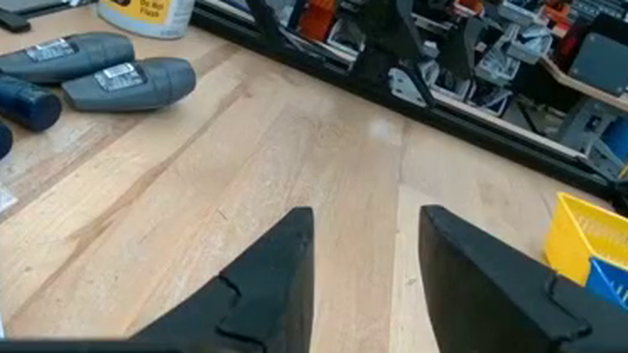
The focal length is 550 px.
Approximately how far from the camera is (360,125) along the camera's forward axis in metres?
0.64

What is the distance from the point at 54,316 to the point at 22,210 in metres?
0.08

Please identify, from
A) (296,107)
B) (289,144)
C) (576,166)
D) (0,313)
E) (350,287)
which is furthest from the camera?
(576,166)

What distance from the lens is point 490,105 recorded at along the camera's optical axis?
90.06 inches

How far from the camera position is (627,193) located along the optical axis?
2.375 ft

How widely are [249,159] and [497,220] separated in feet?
0.85

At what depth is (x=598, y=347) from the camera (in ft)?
0.18

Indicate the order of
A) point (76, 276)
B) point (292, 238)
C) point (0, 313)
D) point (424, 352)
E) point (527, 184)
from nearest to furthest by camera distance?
point (292, 238)
point (0, 313)
point (76, 276)
point (424, 352)
point (527, 184)

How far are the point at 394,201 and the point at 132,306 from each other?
27.7cm

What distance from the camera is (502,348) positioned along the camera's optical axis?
0.07 metres

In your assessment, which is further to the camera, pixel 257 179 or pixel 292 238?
pixel 257 179

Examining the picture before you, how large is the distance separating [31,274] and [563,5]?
234.6 centimetres

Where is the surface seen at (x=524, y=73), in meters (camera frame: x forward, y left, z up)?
(2.278, -0.888, 0.437)

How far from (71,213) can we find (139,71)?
16.4 cm

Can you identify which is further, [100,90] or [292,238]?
[100,90]

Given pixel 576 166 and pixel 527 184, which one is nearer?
pixel 527 184

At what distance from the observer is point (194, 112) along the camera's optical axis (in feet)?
1.68

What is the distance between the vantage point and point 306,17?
2.75 m

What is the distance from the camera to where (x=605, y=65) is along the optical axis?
211.8 centimetres

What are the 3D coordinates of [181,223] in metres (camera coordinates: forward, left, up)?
(0.368, 0.089, -0.031)

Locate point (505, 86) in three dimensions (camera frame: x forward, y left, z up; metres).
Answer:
(2.289, -0.811, 0.381)

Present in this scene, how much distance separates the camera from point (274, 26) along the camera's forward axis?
28.31 inches

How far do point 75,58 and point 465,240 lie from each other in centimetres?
43.6
